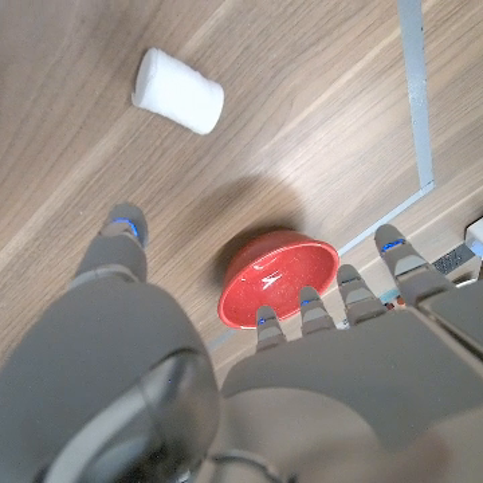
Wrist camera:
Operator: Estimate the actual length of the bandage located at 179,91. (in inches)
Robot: 2.3
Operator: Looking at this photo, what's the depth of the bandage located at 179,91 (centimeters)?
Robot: 19.1
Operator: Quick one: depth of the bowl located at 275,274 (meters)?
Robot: 0.433
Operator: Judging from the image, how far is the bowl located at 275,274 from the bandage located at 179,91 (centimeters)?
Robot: 28.7
